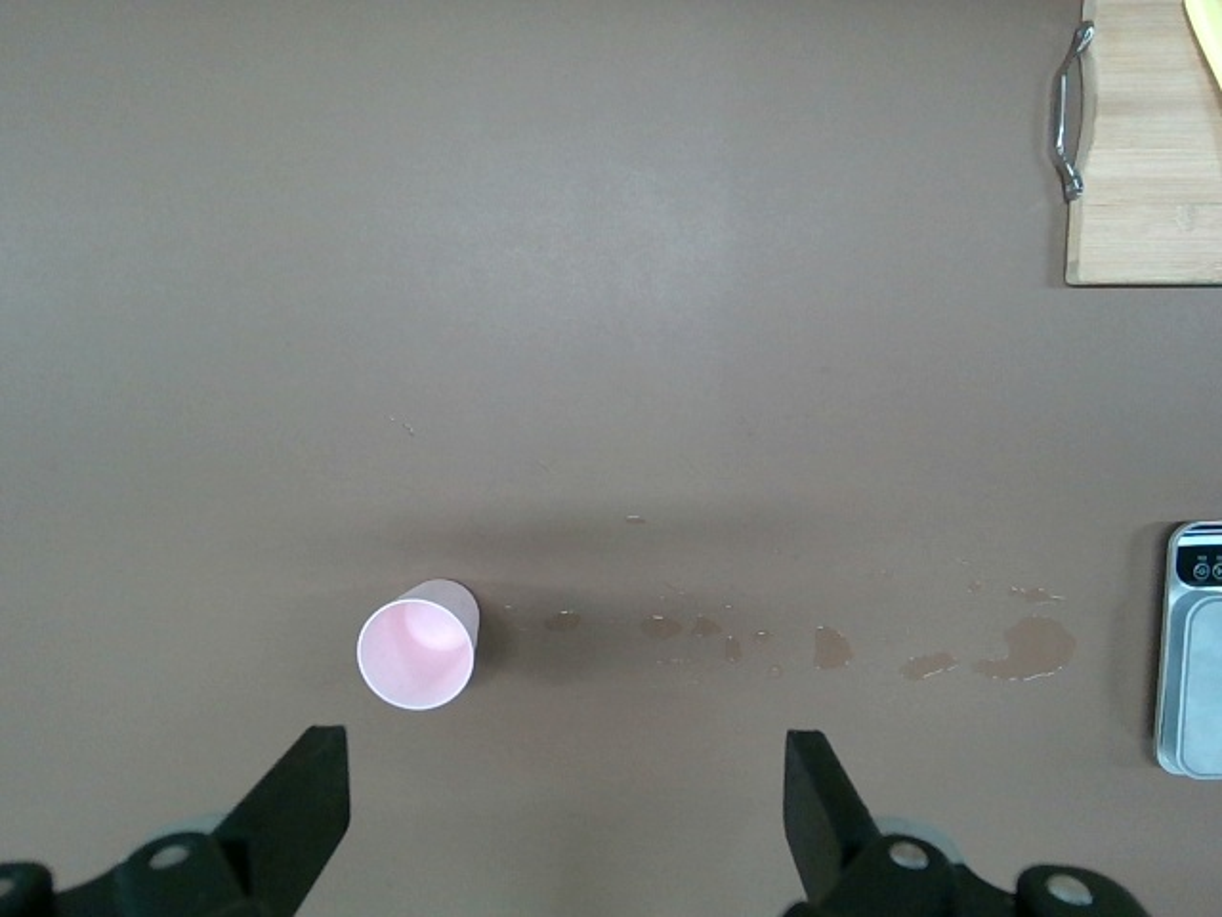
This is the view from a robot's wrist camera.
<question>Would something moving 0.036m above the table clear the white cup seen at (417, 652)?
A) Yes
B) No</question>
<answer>B</answer>
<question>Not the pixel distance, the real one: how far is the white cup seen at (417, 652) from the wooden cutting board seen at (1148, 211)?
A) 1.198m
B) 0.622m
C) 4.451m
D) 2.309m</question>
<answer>B</answer>
